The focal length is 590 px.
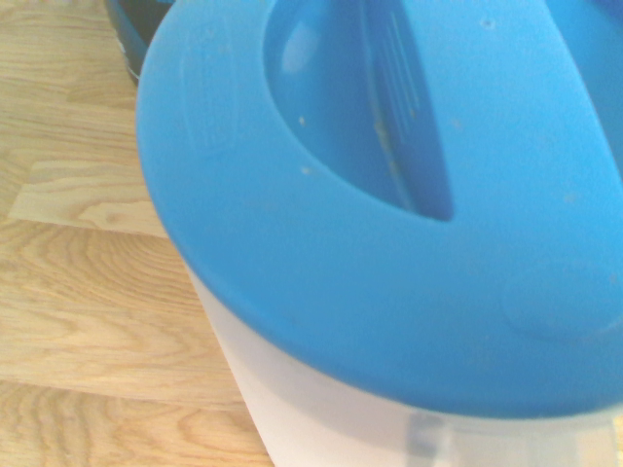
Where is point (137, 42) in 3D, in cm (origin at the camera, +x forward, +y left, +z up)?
(38.7, 11.4, 12.1)

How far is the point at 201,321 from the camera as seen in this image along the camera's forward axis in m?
0.367

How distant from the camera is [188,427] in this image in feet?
1.091

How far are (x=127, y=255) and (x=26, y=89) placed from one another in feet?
0.592

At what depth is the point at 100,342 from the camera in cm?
35.8

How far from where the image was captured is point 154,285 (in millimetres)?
379

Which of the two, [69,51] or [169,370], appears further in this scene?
[69,51]

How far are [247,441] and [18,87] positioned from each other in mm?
333

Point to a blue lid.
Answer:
[389, 195]

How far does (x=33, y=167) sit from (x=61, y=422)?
0.190m

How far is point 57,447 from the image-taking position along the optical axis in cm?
32.6

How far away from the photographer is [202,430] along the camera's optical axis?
0.332 m

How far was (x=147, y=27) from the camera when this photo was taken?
373 millimetres

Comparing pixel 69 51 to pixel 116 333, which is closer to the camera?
pixel 116 333

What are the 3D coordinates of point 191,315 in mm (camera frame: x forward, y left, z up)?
(368, 76, -54)

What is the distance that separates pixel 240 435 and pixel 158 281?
112 mm

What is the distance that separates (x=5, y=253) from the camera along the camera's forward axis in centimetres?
39.0
